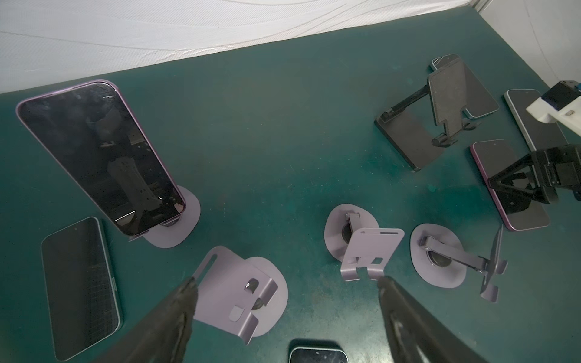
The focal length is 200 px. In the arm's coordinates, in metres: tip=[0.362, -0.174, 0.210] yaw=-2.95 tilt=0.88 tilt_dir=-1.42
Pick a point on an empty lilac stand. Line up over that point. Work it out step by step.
Empty lilac stand: at (239, 292)
Going straight down, the gripper lands at: (277, 276)
Offset right in the picture ≈ -0.039 m
Offset up in the picture ≈ -0.011 m
Picture right, in the arm's axes = (cos(yaw), sin(yaw)) = (cos(-2.95), sin(-2.95)) = (-0.982, -0.190)
Picture up, in the arm's axes = (-sin(yaw), cos(yaw)) = (0.190, -0.982)
Move = offset right * picture right + offset up * picture up = -0.039 * (-0.982, -0.190) + (-0.011) * (0.190, -0.982) = (0.036, 0.018) m
New position = tip + move = (0.362, -0.174) + (0.036, 0.018) = (0.398, -0.156) m
Distance to move = sqrt(0.036^2 + 0.018^2) = 0.040 m
Lined up already (within 0.02 m)? 0.040 >= 0.02, so no
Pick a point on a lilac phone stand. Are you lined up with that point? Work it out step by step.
Lilac phone stand: at (185, 226)
Going straight down, the gripper lands at: (277, 276)
Offset right in the picture ≈ -0.135 m
Offset up in the picture ≈ 0.064 m
Picture right, in the arm's axes = (cos(yaw), sin(yaw)) = (cos(-2.95), sin(-2.95)) = (-0.982, -0.190)
Picture up, in the arm's axes = (-sin(yaw), cos(yaw)) = (0.190, -0.982)
Move = offset right * picture right + offset up * picture up = -0.135 * (-0.982, -0.190) + 0.064 * (0.190, -0.982) = (0.145, -0.037) m
New position = tip + move = (0.362, -0.174) + (0.145, -0.037) = (0.507, -0.211) m
Distance to move = sqrt(0.145^2 + (-0.037)^2) = 0.150 m
Lined up (within 0.02 m)? 0.150 >= 0.02, so no
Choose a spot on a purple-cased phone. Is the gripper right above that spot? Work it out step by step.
Purple-cased phone: at (100, 153)
Going straight down, the gripper lands at: (277, 276)
Offset right in the picture ≈ -0.170 m
Offset up in the picture ≈ 0.103 m
Picture right, in the arm's axes = (cos(yaw), sin(yaw)) = (cos(-2.95), sin(-2.95)) = (-0.982, -0.190)
Picture up, in the arm's axes = (-sin(yaw), cos(yaw)) = (0.190, -0.982)
Move = offset right * picture right + offset up * picture up = -0.170 * (-0.982, -0.190) + 0.103 * (0.190, -0.982) = (0.187, -0.069) m
New position = tip + move = (0.362, -0.174) + (0.187, -0.069) = (0.549, -0.243) m
Distance to move = sqrt(0.187^2 + (-0.069)^2) = 0.199 m
Lined up (within 0.02 m)? 0.199 >= 0.02, so no
